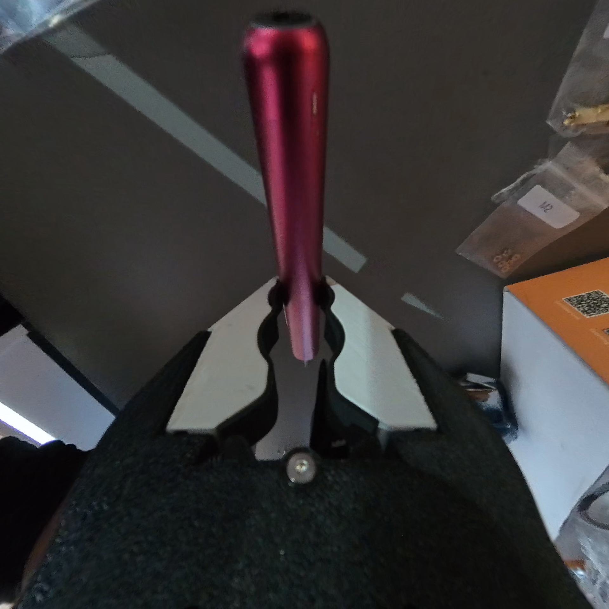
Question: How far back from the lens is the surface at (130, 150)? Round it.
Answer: 0.13m.

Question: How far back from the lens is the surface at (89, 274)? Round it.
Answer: 0.17m.

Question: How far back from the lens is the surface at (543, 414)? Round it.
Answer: 0.16m.

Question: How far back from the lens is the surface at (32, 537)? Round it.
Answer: 0.22m.

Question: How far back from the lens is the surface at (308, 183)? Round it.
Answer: 0.07m.

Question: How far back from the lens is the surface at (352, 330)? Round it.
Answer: 0.09m.

